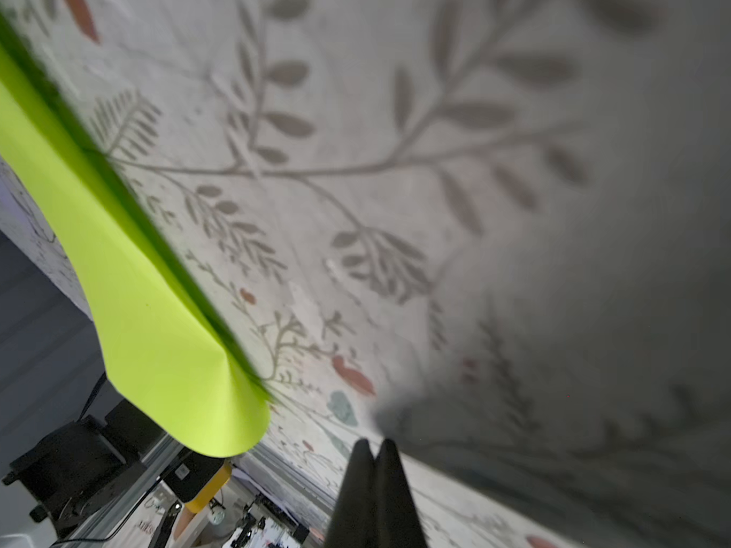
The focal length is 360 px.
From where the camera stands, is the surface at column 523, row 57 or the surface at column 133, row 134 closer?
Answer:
the surface at column 523, row 57
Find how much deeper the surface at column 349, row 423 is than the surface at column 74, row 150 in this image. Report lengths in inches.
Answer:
roughly 0.9 inches
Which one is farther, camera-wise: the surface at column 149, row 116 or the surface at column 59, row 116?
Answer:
the surface at column 59, row 116
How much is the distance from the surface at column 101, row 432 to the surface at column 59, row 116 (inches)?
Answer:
roughly 17.3 inches
